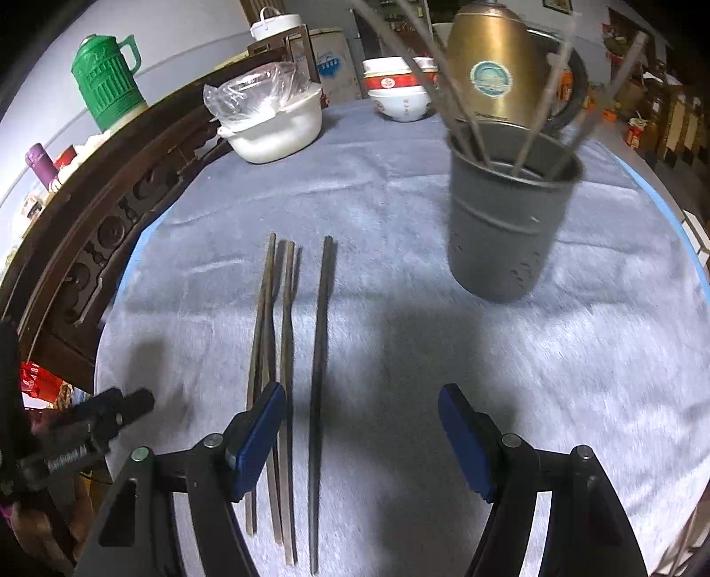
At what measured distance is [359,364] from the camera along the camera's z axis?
17.3 centimetres

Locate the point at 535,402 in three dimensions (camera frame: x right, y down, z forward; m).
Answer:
(0.107, 0.055, 0.135)

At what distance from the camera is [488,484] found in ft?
0.199

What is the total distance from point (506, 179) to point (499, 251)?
49 millimetres

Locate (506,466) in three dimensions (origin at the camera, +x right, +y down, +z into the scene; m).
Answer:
(0.044, 0.046, 0.063)

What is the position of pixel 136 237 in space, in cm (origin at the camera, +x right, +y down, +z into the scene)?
(-40.3, -13.7, 35.9)

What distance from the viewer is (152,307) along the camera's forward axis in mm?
254

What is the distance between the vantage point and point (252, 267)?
243mm

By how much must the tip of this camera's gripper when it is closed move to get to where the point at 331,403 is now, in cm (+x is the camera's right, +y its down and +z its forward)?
(-1.9, 2.0, 3.5)

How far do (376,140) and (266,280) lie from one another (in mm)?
267

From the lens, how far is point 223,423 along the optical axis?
0.555 ft

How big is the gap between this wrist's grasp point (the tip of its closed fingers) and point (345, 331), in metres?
0.064

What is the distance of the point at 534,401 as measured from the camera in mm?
135

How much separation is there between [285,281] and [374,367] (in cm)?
10.6

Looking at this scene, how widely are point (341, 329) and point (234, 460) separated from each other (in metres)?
0.129

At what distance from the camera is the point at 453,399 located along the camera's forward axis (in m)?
0.098

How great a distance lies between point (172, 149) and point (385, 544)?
652 mm

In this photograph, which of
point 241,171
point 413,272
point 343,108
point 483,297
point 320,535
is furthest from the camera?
point 343,108

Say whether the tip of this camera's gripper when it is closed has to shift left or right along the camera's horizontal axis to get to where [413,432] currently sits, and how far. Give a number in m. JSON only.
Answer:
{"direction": "right", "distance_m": 0.030}

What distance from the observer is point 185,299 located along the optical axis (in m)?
0.245

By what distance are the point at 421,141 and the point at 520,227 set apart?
27.3 cm

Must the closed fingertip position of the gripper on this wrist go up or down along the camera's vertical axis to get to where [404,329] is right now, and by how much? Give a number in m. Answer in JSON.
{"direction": "up", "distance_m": 0.026}

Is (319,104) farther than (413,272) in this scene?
Yes

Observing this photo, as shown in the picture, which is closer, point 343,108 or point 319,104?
point 319,104

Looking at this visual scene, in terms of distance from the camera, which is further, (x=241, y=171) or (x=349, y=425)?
(x=241, y=171)

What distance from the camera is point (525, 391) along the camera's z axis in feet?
0.458

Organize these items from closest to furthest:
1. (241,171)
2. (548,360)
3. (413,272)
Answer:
(548,360) < (413,272) < (241,171)
